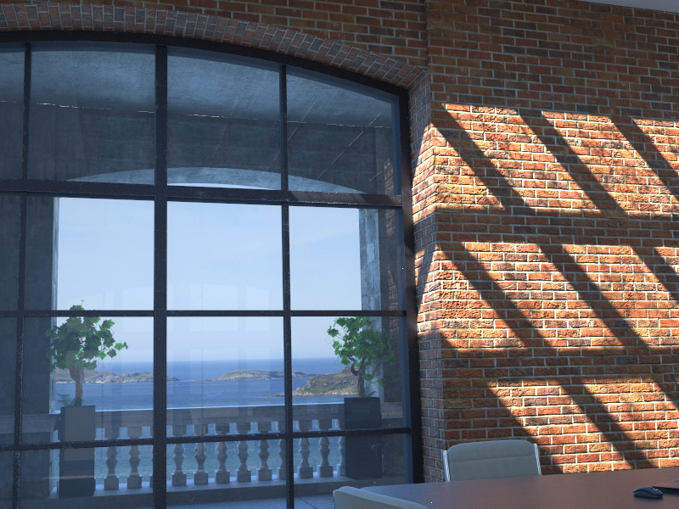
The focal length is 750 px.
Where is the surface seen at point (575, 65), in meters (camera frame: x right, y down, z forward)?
(1.74, -1.39, 5.64)

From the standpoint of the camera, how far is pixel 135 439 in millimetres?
4798

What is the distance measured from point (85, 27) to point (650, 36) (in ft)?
13.7

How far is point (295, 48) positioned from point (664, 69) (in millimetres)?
2842

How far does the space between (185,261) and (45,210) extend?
0.96 meters

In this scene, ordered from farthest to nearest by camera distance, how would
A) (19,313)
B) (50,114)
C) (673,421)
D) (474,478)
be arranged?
(673,421) → (50,114) → (19,313) → (474,478)

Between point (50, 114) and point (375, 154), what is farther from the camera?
point (375, 154)

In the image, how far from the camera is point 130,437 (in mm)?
4788

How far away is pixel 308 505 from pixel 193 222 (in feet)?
6.81

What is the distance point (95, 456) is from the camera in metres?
4.71

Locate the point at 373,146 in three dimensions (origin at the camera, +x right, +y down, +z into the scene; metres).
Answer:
(0.25, -0.80, 5.61)

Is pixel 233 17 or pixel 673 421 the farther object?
pixel 673 421

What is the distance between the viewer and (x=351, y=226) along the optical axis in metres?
5.46

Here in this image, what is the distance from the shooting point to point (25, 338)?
15.5 ft

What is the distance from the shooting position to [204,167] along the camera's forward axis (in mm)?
5218

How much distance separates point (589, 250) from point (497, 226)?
73 cm

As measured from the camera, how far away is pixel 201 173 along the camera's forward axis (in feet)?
17.1

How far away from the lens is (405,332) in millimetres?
5391

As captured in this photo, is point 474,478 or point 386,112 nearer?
point 474,478

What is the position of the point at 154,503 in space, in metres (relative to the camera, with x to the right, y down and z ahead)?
(-1.18, 1.58, 4.70)

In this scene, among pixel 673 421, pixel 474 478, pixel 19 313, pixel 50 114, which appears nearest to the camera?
pixel 474 478

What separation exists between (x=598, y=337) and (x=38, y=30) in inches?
171

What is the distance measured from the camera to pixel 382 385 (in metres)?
5.32
